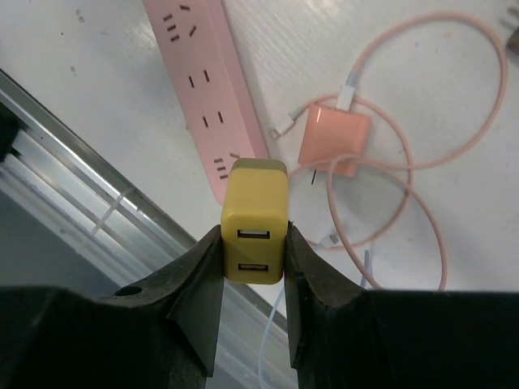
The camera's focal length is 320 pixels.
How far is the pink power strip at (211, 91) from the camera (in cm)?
22.1
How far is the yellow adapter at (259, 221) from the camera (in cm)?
12.1
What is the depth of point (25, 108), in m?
0.276
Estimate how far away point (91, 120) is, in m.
0.270
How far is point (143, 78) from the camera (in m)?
0.249
